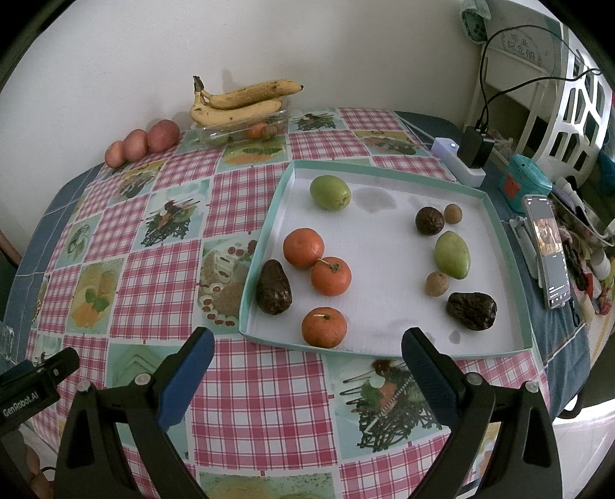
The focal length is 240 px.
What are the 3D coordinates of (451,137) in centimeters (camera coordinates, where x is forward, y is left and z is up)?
(41.7, -34.0, 29.6)

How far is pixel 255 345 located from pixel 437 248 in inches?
8.13

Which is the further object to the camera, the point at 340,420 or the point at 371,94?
the point at 371,94

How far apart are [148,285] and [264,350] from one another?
164 mm

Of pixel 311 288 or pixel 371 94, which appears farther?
pixel 371 94

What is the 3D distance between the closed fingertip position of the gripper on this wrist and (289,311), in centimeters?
8.6

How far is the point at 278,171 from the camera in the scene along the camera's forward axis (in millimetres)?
324

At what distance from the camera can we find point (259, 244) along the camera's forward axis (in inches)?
8.82

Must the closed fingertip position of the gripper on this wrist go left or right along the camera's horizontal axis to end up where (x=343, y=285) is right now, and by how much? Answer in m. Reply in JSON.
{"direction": "right", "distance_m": 0.031}

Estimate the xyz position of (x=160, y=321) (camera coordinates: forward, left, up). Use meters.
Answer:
(0.212, 0.155, -0.062)

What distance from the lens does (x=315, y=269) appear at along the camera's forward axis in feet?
0.680

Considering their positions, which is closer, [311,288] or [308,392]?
[308,392]

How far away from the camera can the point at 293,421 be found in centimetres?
16.1

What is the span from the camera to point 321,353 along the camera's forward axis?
0.187 metres

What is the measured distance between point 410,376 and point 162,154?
0.586 m

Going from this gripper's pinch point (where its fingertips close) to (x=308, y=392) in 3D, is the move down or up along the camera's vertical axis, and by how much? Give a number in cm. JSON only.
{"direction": "down", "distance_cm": 7.0}

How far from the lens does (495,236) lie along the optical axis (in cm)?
24.3

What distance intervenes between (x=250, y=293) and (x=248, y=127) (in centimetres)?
31.5

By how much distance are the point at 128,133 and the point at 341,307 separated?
0.683m

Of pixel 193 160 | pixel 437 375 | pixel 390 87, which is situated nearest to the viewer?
pixel 437 375

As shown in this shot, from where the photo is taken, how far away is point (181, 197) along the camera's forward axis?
0.315 m

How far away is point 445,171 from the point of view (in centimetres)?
32.1

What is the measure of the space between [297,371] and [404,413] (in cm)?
10.1

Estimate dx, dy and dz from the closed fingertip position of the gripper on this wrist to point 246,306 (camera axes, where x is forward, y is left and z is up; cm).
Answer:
(6.8, 5.2, 0.0)

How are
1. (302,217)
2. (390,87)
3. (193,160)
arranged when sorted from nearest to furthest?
1. (302,217)
2. (193,160)
3. (390,87)

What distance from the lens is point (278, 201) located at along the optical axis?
0.266 meters

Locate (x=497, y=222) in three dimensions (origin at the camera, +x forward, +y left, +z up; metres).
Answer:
(0.238, -0.260, 0.056)
